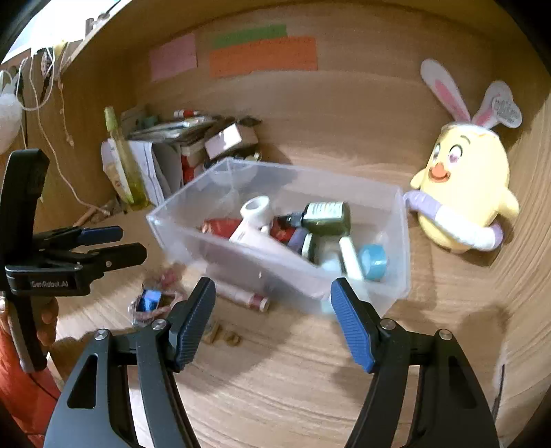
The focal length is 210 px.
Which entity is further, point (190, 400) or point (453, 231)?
point (453, 231)

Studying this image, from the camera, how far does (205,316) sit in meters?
0.092

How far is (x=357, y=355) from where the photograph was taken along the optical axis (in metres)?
0.069

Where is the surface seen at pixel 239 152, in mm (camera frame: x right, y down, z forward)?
(-57, -139, 366)

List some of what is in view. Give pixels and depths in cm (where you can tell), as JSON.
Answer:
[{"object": "white tube", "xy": [350, 258], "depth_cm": 22.0}, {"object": "blue tape roll", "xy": [374, 262], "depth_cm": 19.6}, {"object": "pink bracelet", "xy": [150, 302]}, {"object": "white tape roll", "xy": [255, 210], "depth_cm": 26.3}, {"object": "clear plastic bin", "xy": [396, 241]}, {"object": "dark green bottle", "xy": [324, 214], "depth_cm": 24.2}]

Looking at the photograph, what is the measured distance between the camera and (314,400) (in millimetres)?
128

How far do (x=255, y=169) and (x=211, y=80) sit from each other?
9.17 inches

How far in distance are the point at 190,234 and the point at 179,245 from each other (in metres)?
0.040

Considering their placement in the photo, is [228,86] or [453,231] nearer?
[453,231]

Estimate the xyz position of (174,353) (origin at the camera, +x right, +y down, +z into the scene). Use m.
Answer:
(-0.034, 0.044, 0.060)

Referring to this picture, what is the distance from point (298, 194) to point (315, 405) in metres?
0.259

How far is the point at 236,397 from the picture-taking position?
0.439 ft

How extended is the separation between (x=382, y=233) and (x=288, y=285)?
0.177 meters

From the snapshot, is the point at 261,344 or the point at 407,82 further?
the point at 407,82

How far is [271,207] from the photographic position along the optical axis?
10.74 inches

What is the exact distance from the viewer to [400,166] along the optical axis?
31.5 centimetres

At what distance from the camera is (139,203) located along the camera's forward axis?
1.223 ft

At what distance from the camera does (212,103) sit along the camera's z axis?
37.0cm
